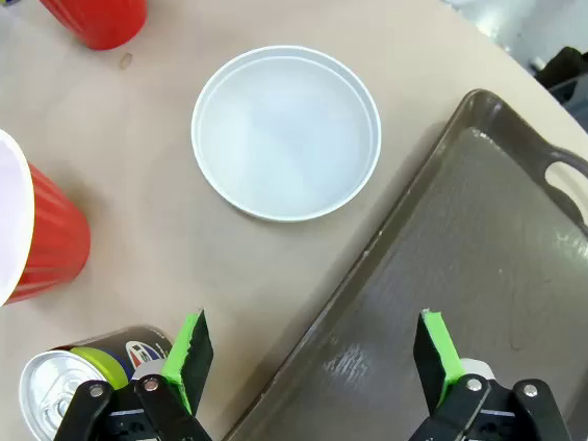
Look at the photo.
Let me know the depth of the point at <407, 177>.
27.1 centimetres.

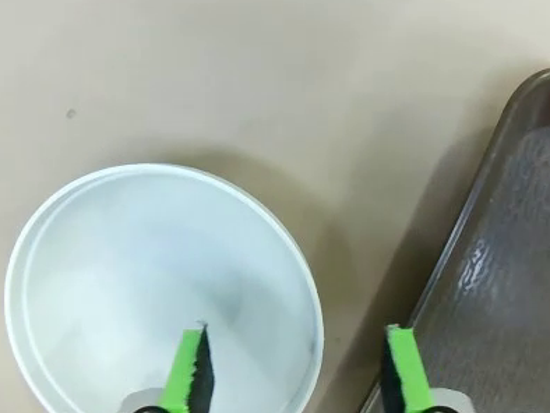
Let me know the depth of the point at <175, 6>.
19.1 centimetres.

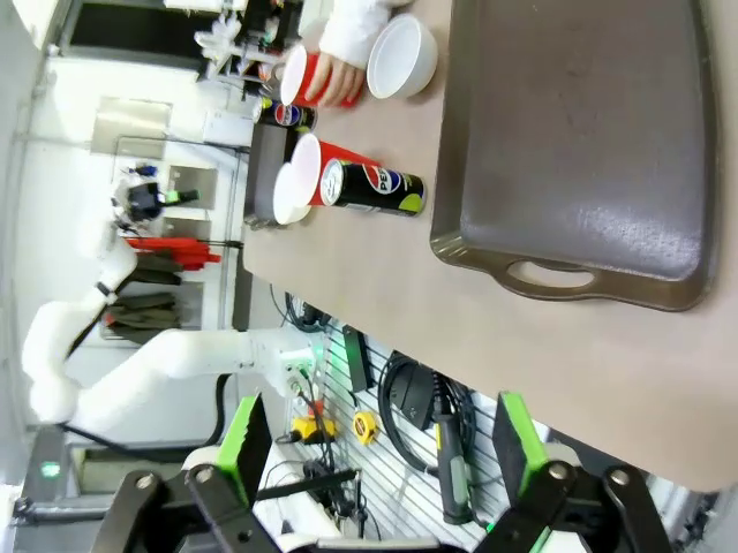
Let me know the depth of the point at <483, 341>.
40.9 centimetres.

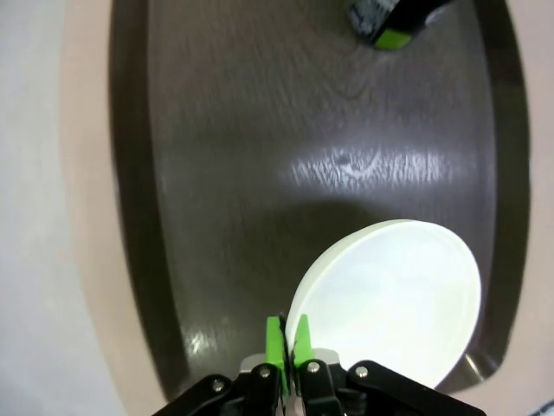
Let me know the depth of the point at <318, 165>.
19.7 centimetres.

